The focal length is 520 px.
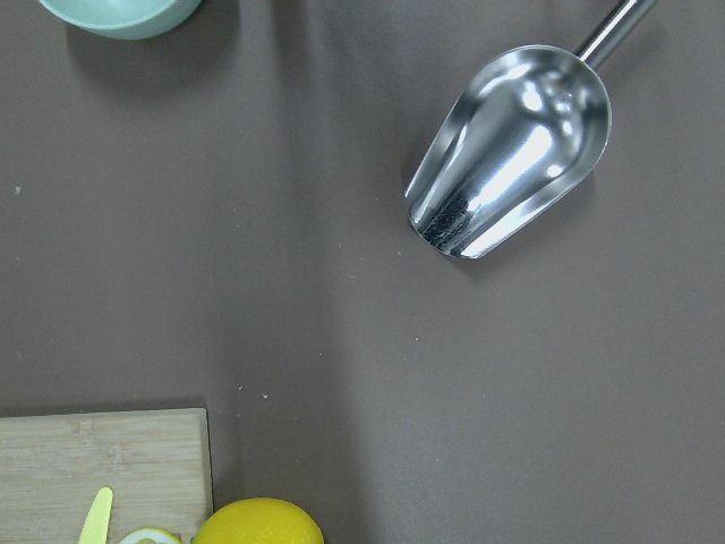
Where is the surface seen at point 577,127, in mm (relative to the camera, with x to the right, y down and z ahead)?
(141, -94, 346)

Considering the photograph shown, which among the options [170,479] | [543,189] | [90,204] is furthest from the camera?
[90,204]

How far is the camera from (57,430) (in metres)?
0.379

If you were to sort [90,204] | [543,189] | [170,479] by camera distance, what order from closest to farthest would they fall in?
[543,189], [170,479], [90,204]

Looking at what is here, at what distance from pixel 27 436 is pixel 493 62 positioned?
1.379ft

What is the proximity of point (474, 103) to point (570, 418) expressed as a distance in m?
0.229

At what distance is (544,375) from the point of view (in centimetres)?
37.2

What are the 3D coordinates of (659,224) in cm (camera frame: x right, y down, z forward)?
(20.8, -3.2, 36.8)

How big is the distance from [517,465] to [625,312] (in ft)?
0.435

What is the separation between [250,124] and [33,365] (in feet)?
0.814

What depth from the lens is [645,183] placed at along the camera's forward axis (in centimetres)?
36.9

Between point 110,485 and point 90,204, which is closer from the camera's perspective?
point 110,485

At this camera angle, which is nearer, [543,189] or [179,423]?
[543,189]

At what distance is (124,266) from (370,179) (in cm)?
19.7

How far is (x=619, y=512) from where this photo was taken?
0.367m

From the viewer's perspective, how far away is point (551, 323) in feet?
1.221

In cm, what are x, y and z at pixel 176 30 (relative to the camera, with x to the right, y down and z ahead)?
(-14.2, -18.2, 39.7)

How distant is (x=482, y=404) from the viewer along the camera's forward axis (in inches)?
14.75

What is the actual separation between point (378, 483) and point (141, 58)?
36.4cm

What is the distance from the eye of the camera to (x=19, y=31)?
406 mm

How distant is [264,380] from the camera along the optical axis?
0.386 meters

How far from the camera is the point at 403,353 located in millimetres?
379
